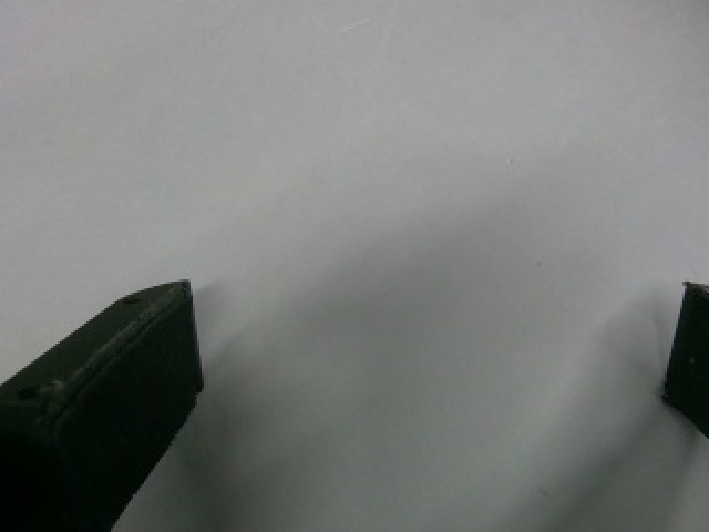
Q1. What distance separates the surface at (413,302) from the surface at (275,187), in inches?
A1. About 1.9 inches.

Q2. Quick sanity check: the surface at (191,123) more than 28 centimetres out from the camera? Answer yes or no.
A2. No.

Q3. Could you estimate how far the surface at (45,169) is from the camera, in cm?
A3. About 13.9 centimetres.

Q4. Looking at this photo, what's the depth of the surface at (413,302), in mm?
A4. About 112 millimetres.

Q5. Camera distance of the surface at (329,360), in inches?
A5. About 4.3 inches.

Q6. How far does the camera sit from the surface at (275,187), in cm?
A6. About 12.9 centimetres.

